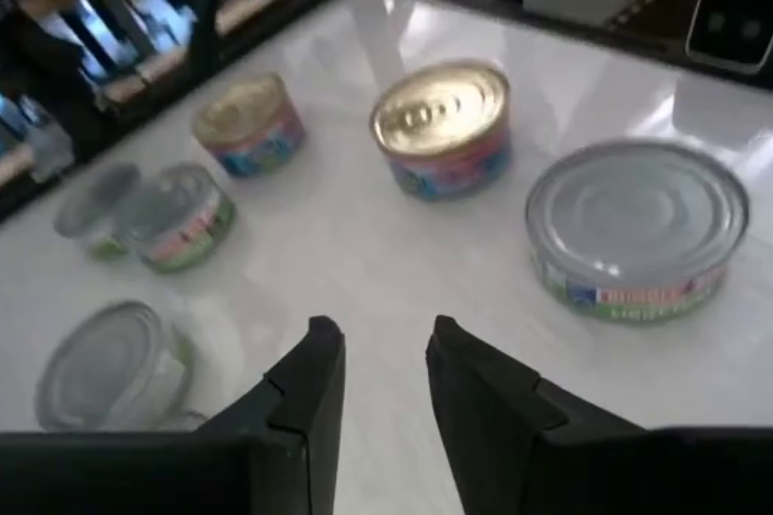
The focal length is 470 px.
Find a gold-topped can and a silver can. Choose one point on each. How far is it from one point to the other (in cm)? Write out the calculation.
Gold-topped can: pixel (441, 122), depth ≈ 27.2 cm
Silver can: pixel (637, 222), depth ≈ 19.7 cm
Offset across the image ≈ 9.4 cm
Depth offset = 27.2 - 19.7 = 7.5 cm
Distance = √(offset across the image² + depth offset²) = √(9.4² + 7.5²) = 12.0 cm
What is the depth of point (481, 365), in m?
0.079
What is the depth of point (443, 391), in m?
0.091
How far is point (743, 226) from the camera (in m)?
0.178
